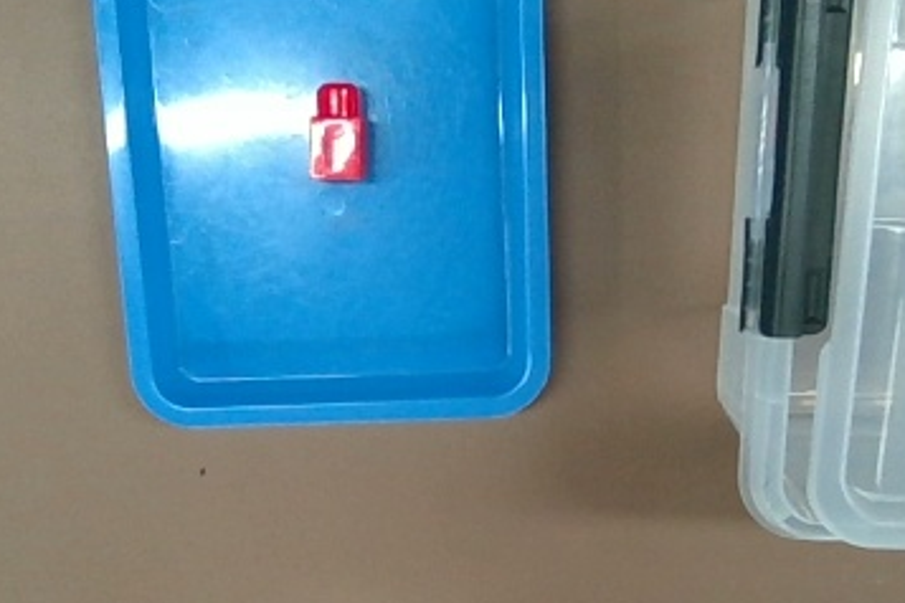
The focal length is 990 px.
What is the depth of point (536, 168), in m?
0.590
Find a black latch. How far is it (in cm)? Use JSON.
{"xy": [807, 138], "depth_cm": 43.9}
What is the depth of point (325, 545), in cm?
67.2
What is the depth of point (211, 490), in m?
0.665
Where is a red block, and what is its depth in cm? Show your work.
Position in the image: (335, 138)
Edges: (339, 84), (339, 181)
Apparent size = 181 - 84 = 97 px
True size ≈ 5.8 cm
Distance = focal length · true size / apparent size = 990 · 5.8 / 97 = 59.2 cm
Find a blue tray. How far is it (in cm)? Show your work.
Position in the image: (320, 391)
Edges: (110, 153), (545, 128)
Apparent size = √((545 - 110)² + (153 - 128)²) = 436 px
True size ≈ 26.3 cm
Distance = focal length · true size / apparent size = 990 · 26.3 / 436 = 59.7 cm
